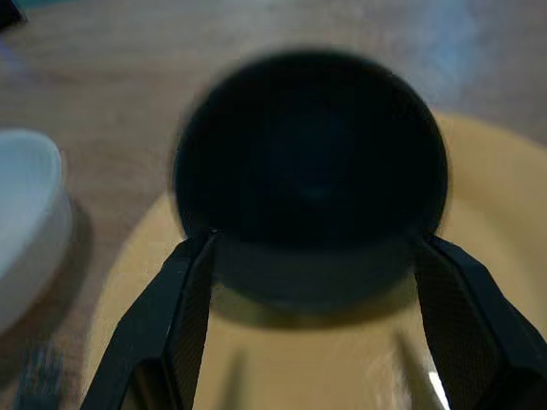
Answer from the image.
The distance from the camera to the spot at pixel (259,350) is 14 cm.
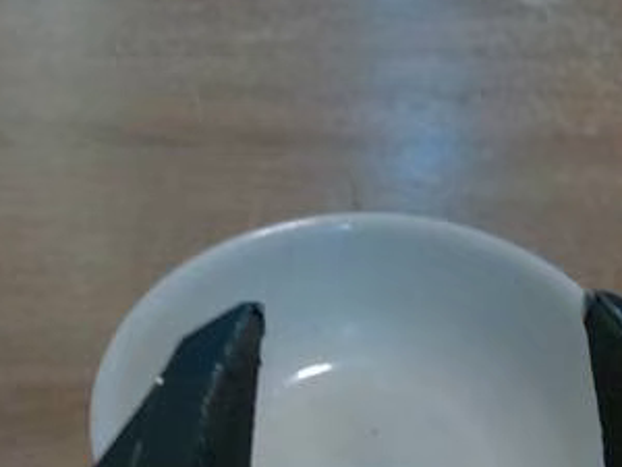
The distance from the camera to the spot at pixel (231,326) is 10 cm.
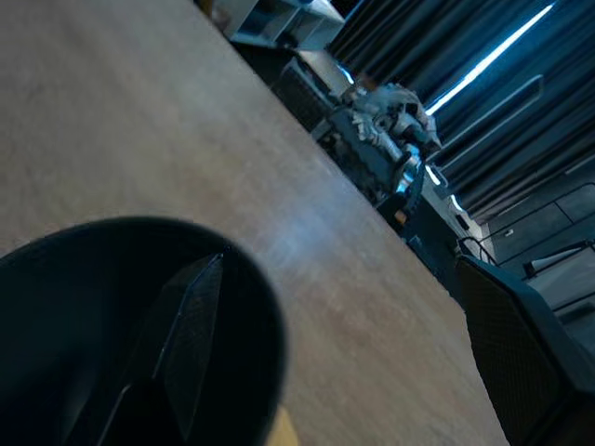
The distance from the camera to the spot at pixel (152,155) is 24 cm.
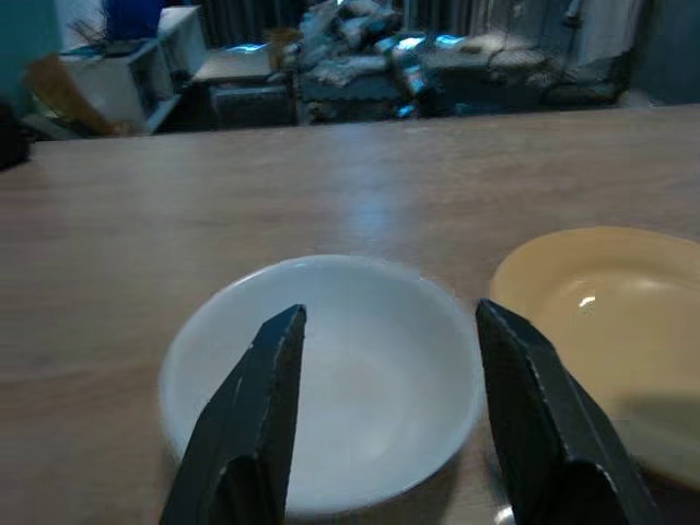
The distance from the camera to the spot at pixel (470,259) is 33 cm.
